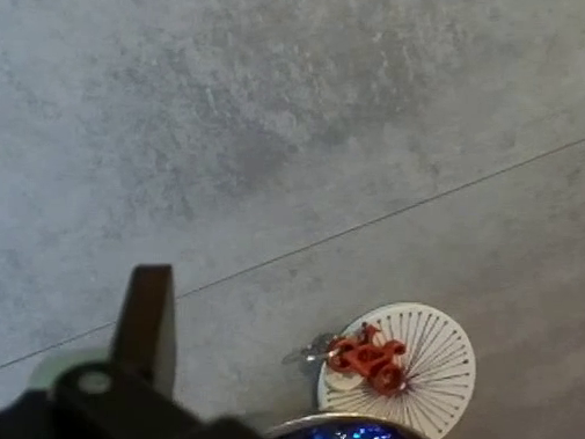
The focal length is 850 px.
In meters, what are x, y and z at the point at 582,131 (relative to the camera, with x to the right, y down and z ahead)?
(0.176, -0.054, 0.529)

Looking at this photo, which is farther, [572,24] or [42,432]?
[572,24]

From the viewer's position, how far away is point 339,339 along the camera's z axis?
0.496 m

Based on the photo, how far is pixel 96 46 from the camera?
423 mm

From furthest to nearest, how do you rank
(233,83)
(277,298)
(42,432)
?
(277,298) > (233,83) > (42,432)

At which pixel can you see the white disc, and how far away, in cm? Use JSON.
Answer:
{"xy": [441, 358], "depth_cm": 52.8}

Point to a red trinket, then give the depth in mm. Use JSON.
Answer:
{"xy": [385, 377], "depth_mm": 512}

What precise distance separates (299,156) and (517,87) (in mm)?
139

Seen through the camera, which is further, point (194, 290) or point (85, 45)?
point (194, 290)

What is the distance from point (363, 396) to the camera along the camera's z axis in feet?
1.681

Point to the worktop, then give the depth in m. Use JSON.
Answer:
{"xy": [16, 127], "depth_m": 0.421}

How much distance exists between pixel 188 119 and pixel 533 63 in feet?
0.683

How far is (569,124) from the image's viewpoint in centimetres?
52.5

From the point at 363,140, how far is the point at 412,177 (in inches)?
1.57

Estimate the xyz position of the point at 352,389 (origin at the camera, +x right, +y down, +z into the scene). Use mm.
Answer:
(35, 101, 509)

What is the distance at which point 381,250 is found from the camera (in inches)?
19.88

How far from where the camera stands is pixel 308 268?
19.41 inches

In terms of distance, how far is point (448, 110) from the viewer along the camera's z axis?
49.6 centimetres

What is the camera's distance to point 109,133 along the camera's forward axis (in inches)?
17.18

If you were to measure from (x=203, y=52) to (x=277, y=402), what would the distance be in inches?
8.30
